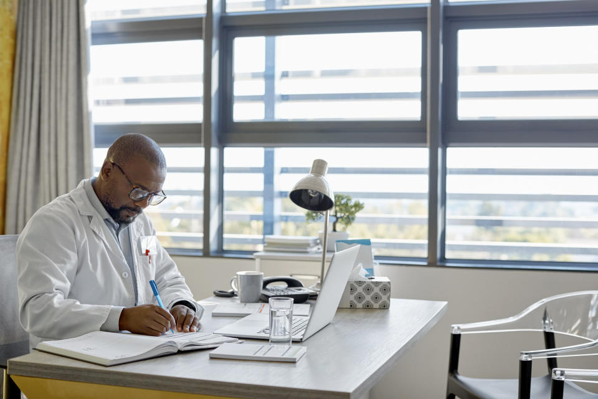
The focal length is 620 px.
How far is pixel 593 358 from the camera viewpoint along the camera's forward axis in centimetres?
326

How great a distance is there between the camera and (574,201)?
11.6 ft

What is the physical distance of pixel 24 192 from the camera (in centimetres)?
395

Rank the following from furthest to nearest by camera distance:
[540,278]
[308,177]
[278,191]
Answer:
[278,191], [540,278], [308,177]

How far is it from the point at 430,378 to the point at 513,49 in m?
1.98

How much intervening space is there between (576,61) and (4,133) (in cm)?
355

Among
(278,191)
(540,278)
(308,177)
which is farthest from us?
(278,191)

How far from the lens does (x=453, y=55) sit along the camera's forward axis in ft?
12.2

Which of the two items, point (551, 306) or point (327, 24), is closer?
point (551, 306)

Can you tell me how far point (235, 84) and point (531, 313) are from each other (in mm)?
2447

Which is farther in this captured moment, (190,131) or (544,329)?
(190,131)

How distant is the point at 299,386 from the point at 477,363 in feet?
8.16

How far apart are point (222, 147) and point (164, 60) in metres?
0.72

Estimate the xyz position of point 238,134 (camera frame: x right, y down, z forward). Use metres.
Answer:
(-0.40, -0.42, 4.01)

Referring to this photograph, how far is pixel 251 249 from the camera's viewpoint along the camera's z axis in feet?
13.2

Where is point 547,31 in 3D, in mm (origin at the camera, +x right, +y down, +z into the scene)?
(1457, -983, 3602)

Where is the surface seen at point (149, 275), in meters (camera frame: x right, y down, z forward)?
(-0.54, 0.28, 2.23)

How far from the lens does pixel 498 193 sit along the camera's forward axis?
3648mm

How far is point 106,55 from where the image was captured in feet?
14.0

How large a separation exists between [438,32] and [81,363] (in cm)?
288

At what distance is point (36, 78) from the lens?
13.0ft

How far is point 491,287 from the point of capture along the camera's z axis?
134 inches

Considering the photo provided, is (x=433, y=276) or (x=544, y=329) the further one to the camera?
(x=433, y=276)
